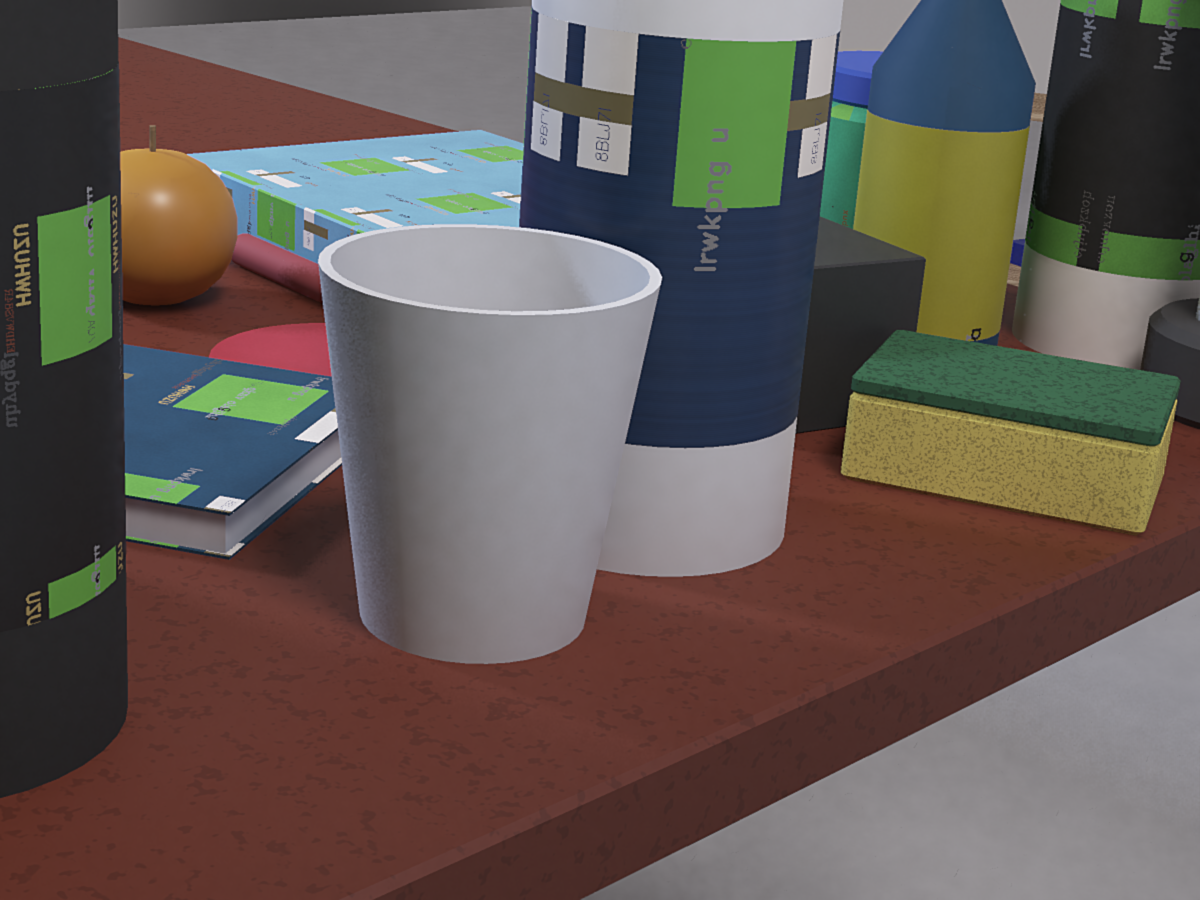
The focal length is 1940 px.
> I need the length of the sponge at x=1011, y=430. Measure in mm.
102mm, roughly.
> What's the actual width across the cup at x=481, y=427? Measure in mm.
Somewhere near 73mm.
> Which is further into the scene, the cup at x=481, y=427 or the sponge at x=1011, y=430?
The sponge is the more distant one.
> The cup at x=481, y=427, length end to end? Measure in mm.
122mm or so.
